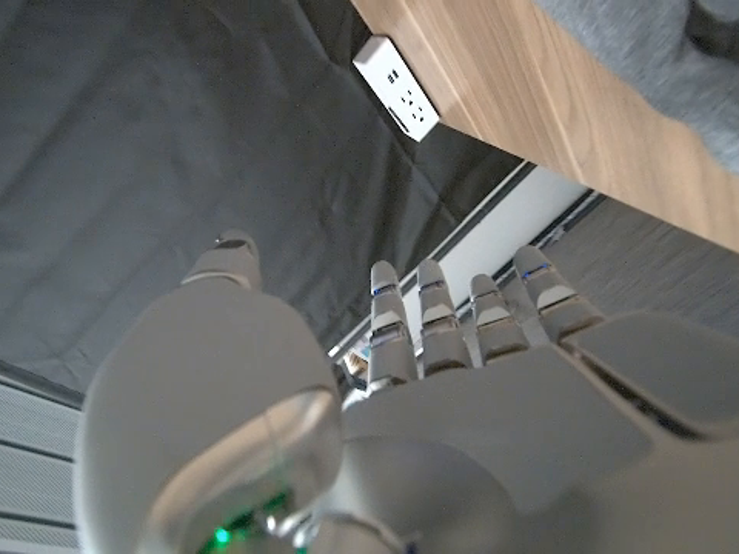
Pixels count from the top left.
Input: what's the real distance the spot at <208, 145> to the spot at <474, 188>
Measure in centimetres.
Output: 47.4 cm
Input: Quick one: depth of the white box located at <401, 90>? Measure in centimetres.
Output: 50.6 cm
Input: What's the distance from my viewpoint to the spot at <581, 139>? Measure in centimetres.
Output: 29.3 cm
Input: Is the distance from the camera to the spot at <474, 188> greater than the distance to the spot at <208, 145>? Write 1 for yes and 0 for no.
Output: 1
